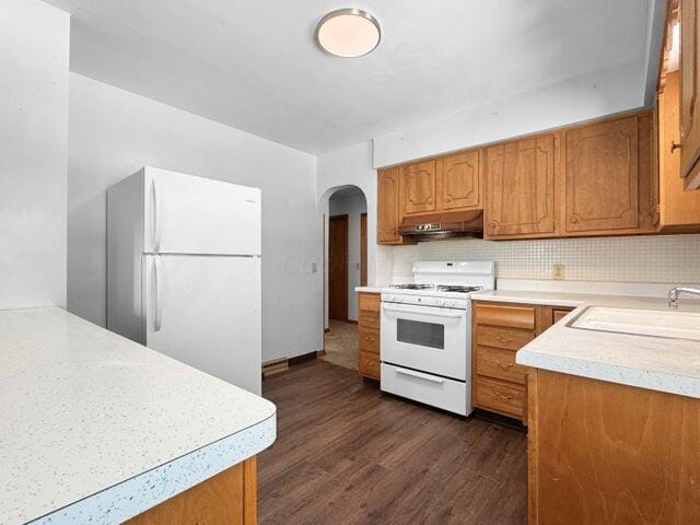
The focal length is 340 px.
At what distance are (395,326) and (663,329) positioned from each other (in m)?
1.66

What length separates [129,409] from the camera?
0.52 metres

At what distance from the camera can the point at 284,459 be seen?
1.88m

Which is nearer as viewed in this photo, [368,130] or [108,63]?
[108,63]

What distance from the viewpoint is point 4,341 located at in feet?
3.02

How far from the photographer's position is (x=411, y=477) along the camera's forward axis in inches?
68.6

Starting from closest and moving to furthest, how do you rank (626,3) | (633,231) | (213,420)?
(213,420), (626,3), (633,231)

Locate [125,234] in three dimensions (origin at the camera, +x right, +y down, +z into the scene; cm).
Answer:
(-139, -17, 208)

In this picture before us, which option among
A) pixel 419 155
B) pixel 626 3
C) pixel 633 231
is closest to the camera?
pixel 626 3

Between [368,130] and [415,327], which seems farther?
[368,130]

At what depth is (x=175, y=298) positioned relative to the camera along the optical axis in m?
1.90

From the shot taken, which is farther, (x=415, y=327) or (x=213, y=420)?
(x=415, y=327)

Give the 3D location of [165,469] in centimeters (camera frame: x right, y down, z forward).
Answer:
(-21, 24, 39)

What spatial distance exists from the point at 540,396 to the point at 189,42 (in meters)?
2.32

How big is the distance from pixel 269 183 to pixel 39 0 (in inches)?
76.9

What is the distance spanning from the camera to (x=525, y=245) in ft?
8.93

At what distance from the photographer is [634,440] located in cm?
77

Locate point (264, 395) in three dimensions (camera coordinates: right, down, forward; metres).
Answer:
(-0.71, 1.10, 2.79)

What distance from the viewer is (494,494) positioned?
161 centimetres

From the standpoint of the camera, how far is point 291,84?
91.2 inches

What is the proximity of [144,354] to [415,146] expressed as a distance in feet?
9.05

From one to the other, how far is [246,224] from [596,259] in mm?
2480

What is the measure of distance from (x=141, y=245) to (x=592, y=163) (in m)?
2.81
